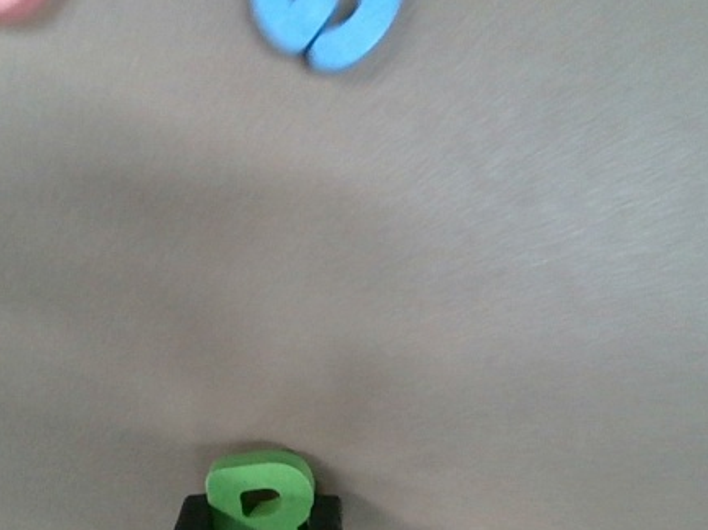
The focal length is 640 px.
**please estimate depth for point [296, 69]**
0.147 meters from the camera.

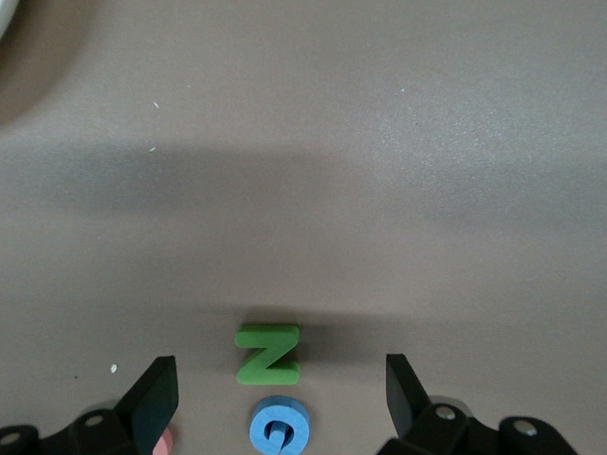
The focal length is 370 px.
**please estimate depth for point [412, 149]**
0.169 meters from the camera.

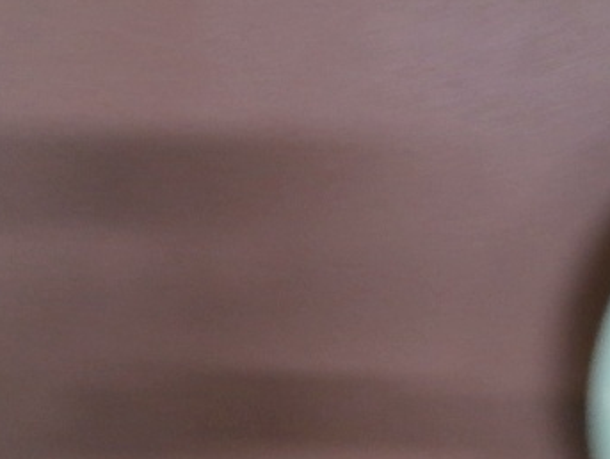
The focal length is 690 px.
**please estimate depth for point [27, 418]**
0.256 meters from the camera.

